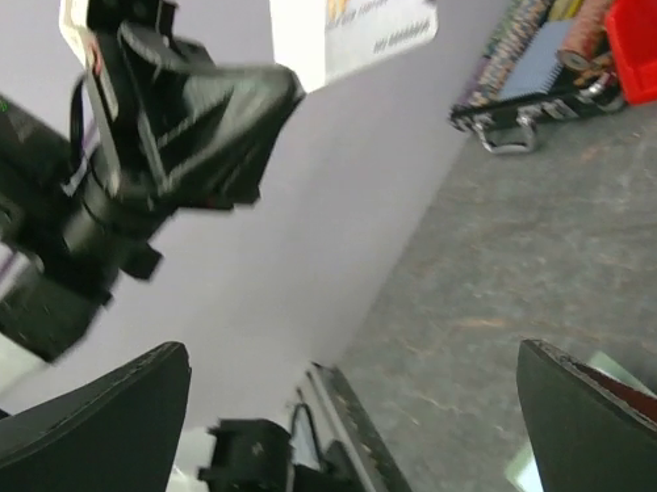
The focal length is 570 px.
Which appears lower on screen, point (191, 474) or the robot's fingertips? Point (191, 474) is lower in the 2D image.
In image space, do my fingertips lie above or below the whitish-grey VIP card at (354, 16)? In the image, the fingertips are below the whitish-grey VIP card at (354, 16).
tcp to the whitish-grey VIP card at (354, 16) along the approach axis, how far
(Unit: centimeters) Estimated 14 cm.
